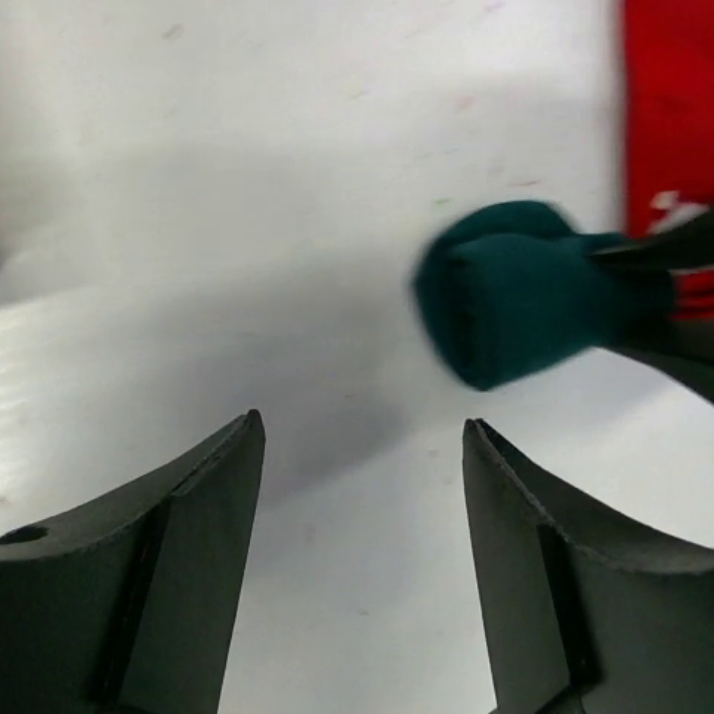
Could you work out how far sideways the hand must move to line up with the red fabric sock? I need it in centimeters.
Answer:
Right 13.6 cm
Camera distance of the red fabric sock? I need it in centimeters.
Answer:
Approx. 25.6 cm
